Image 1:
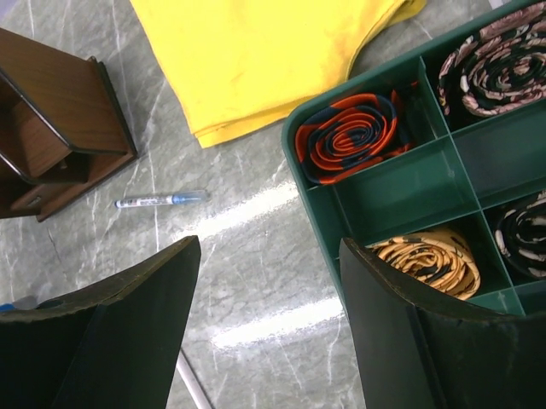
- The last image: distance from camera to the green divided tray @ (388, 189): 32.2 centimetres
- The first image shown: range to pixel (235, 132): 35.7 centimetres
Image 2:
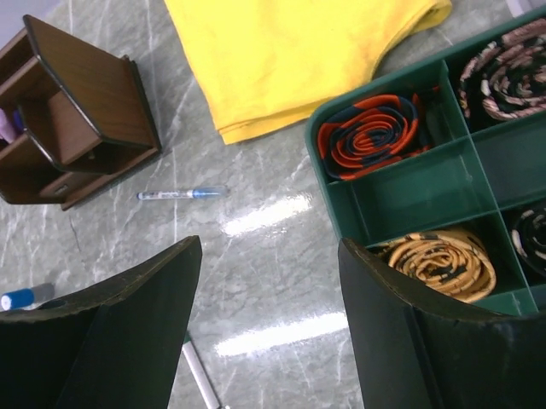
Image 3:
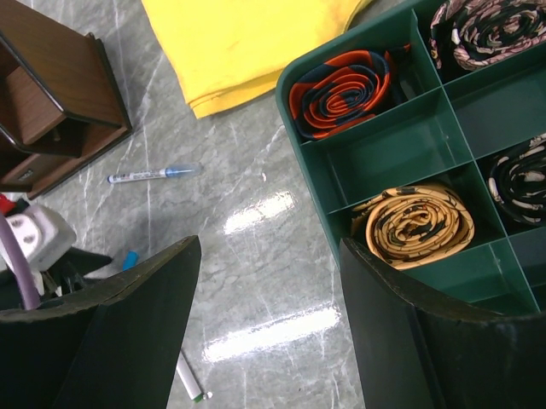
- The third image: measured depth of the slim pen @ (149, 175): 40.5 centimetres
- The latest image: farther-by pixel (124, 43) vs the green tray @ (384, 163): 10.6 centimetres
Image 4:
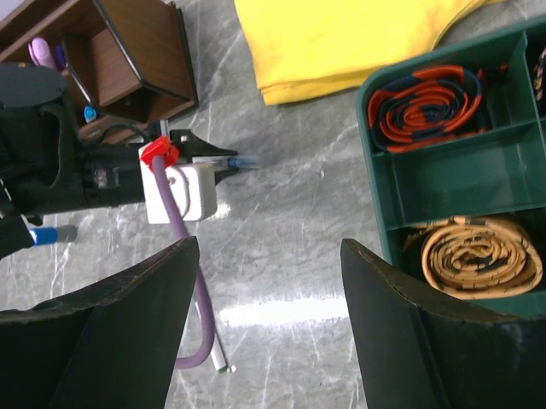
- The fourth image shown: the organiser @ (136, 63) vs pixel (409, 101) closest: Pixel (409, 101)
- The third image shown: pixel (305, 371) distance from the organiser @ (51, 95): 38.3 centimetres
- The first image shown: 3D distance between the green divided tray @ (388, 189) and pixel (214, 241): 20.4 centimetres
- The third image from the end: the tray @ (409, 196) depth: 32.6 centimetres
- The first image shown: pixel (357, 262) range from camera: 11.3 centimetres
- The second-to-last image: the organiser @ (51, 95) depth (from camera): 33.0 centimetres
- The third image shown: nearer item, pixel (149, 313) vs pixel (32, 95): Pixel (149, 313)
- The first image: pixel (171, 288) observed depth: 11.2 centimetres
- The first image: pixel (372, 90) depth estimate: 27.0 centimetres
